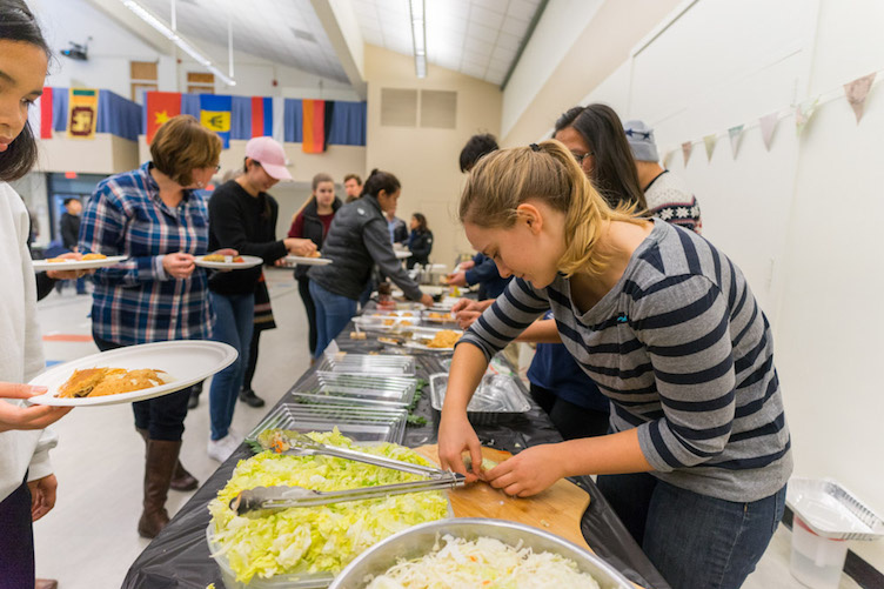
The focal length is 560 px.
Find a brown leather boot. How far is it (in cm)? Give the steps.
Pixel: (158, 486)
Edges: (149, 537), (163, 440)
Apparent size = √((163 − 149)² + (537 − 440)²) = 98 px
Real size ≈ 33.0 cm
Depth = focal length × real size ÷ apparent size = 560 × 33.0 ÷ 98 = 188.6 cm
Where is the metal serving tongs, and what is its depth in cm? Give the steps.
Pixel: (327, 497)
Edges: (230, 502), (463, 476)
Apparent size = √((463 − 230)² + (502 − 476)²) = 234 px
Real size ≈ 34.0 cm
Depth = focal length × real size ÷ apparent size = 560 × 34.0 ÷ 234 = 81.4 cm
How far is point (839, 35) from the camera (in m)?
1.717
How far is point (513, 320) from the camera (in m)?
1.223
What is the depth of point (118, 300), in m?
1.792
